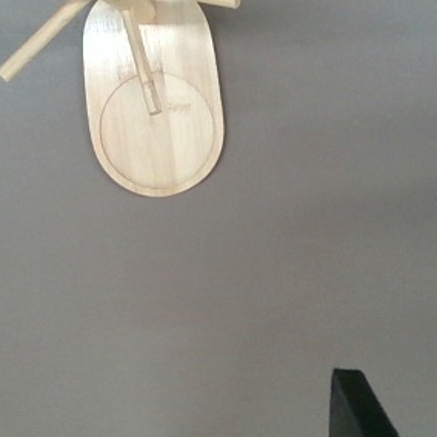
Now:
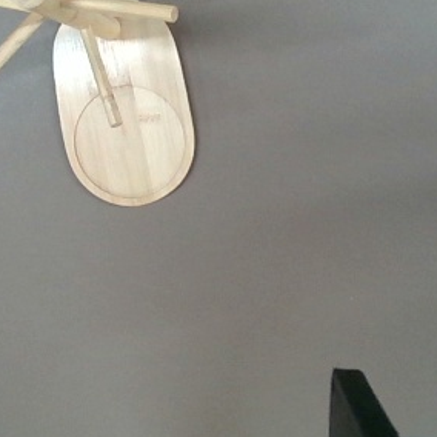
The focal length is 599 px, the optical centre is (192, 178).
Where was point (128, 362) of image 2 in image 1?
[140, 355]
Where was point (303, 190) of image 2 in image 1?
[331, 190]
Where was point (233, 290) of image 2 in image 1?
[252, 288]
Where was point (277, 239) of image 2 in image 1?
[301, 239]
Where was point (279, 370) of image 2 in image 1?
[293, 372]
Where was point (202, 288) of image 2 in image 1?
[220, 284]
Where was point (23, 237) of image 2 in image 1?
[41, 222]
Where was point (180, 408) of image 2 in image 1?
[190, 405]
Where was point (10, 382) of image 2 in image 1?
[17, 369]
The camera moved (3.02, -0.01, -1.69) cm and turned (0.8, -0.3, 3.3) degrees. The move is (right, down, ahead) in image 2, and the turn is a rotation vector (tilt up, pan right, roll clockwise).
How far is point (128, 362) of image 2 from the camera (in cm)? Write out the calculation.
In image 1: (140, 355)
Lens distortion: small
Corrected for the turn = (140, 355) rotated by (-0.8, 0.3, -3.3) degrees = (153, 367)
Disparity in x = 153 - 128 = 25 px
Pixels from centre = 153 - 192 = -39 px
Depth = (focal length * move right - pixels from centre * move ahead) / disparity = (599 * 3.02 - (-39) * (-1.69)) / 25 = (1808.98 - 65.91) / 25 = 1743.07 / 25 = 69.7 cm
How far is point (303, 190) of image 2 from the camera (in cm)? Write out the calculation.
In image 1: (331, 190)
Lens distortion: small
Corrected for the turn = (331, 190) rotated by (-0.8, 0.3, -3.3) degrees = (335, 190)
Disparity in x = 335 - 303 = 32 px
Pixels from centre = 335 - 192 = 143 px
Depth = (focal length * move right - pixels from centre * move ahead) / disparity = (599 * 3.02 - 143 * (-1.69)) / 32 = (1808.98 - (-241.67)) / 32 = 2050.65 / 32 = 64.1 cm
